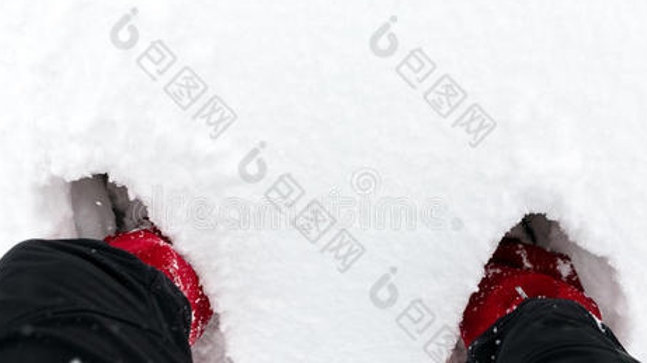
**At what distance from the camera does the red snow boot located at (521, 285) appear?**
Around 30.3 inches.

